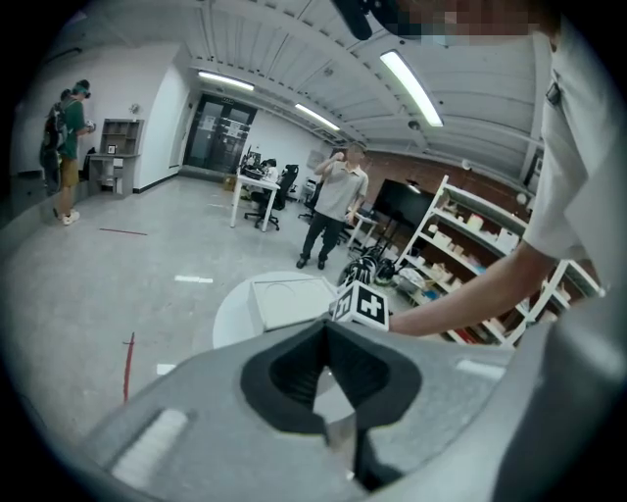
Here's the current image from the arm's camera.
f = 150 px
Determine whether the box @ (289, 299) is located at a distance greater than 64cm from the camera. Return a boolean.
False
Give me the range from the camera to the spot at pixel (254, 155).
Depth: 241cm.
What's the camera's distance to the person @ (338, 207)?
157cm.
Work out whether the spot at pixel (242, 249) or the spot at pixel (188, 275) is the more distant one.
The farther one is the spot at pixel (242, 249).
Is it more than 500cm from the camera to the spot at pixel (224, 225)? Return a boolean.
False
I want to know how far the box @ (289, 299) is from the spot at pixel (413, 196).
It comes to 294cm.
